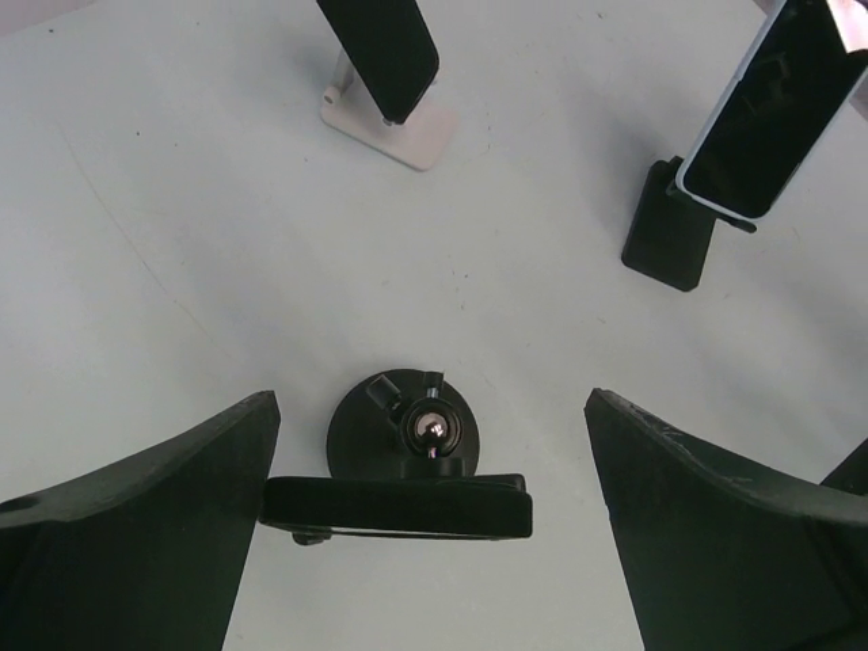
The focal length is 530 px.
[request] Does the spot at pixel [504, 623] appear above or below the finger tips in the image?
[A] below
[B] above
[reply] A
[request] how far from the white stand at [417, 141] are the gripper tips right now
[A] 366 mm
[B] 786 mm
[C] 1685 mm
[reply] A
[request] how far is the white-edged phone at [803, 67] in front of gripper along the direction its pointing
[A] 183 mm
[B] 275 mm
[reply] B
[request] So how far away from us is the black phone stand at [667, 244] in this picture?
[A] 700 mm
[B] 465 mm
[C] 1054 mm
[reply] B
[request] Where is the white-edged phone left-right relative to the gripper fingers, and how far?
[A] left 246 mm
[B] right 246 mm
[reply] B
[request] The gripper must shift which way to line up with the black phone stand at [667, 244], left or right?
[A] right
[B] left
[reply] A
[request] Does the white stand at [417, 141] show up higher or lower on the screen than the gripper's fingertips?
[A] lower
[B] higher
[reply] B
